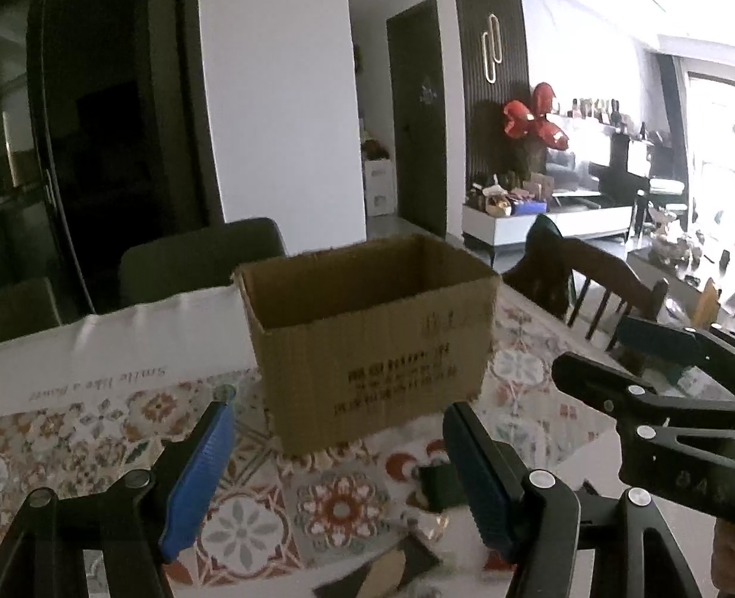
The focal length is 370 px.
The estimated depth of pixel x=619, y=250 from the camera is 283.9cm.
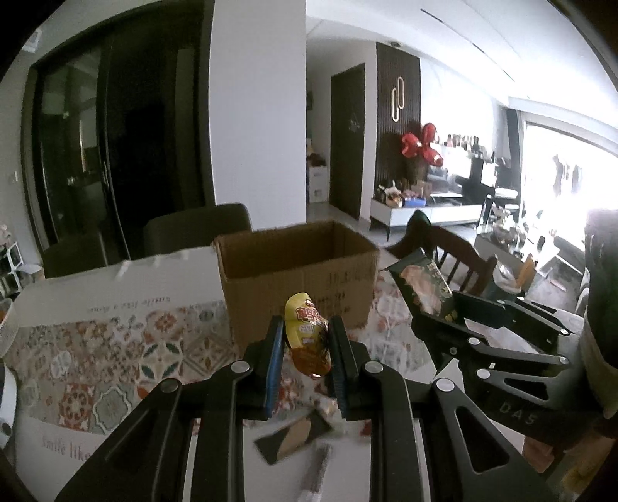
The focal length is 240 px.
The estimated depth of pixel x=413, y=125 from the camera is 230.8cm.
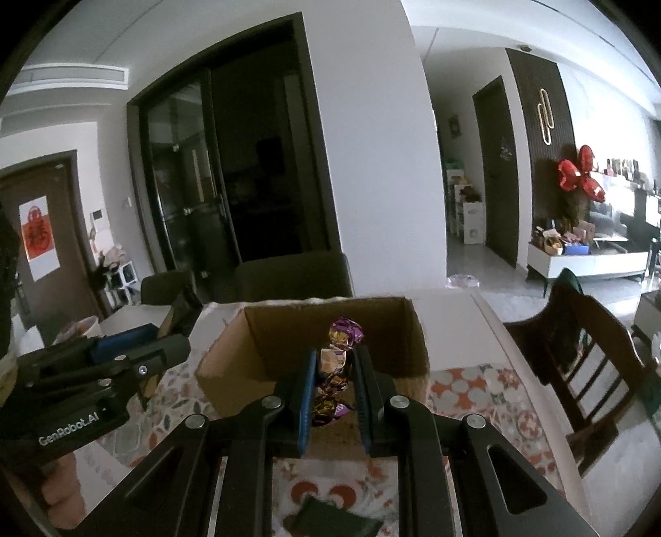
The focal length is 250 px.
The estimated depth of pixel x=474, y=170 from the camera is 299.6cm.
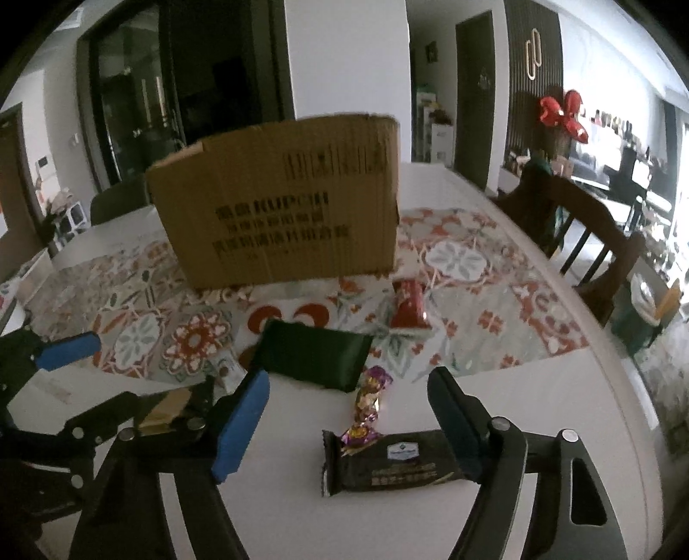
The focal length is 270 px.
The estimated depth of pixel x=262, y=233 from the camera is 23.0cm.
